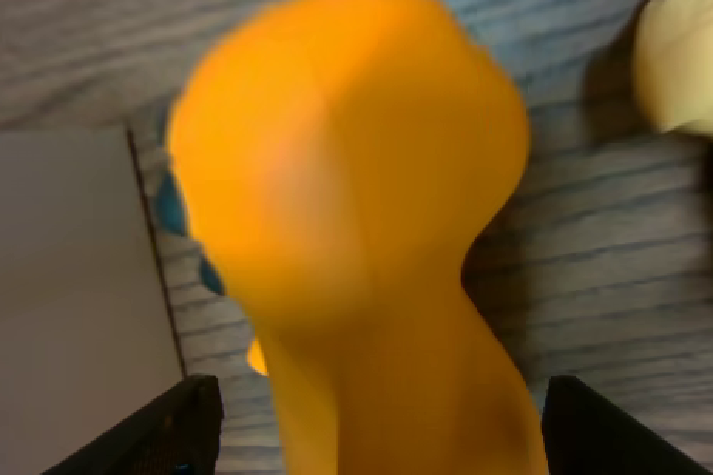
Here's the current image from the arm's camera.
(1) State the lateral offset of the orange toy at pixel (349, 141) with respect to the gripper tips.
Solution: Left by 0.4 cm
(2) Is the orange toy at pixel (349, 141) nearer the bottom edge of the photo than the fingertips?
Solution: No
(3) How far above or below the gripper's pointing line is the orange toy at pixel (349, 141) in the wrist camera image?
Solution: Up by 5.0 cm
